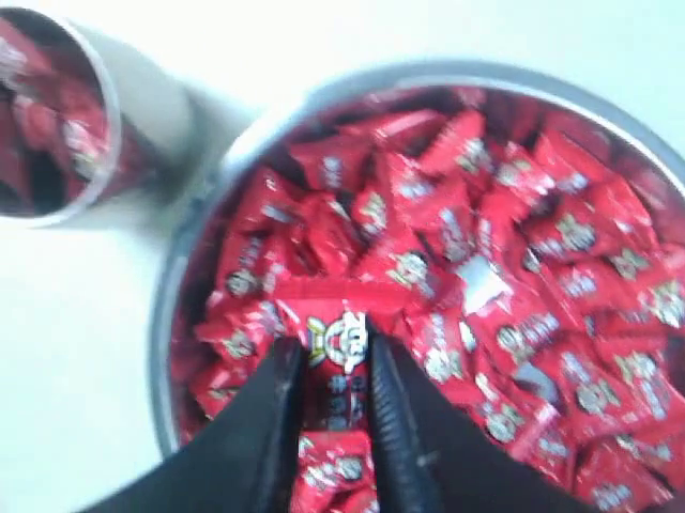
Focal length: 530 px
(1) i need the depth for the red candy at (x=339, y=342)
Solution: Looks like 10.9 centimeters.
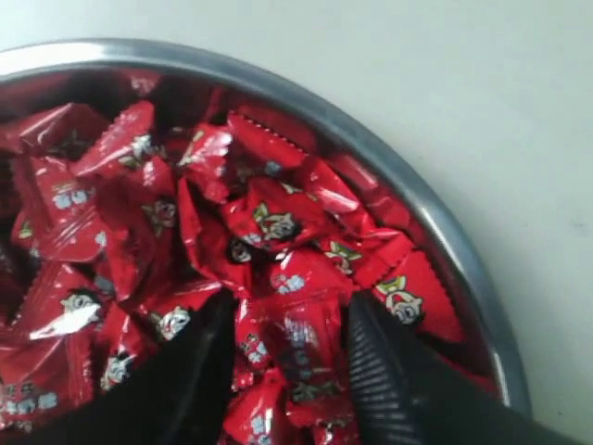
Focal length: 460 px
(2) i need the depth for the spot at (x=406, y=125)
Solution: Looks like 16.5 centimeters.
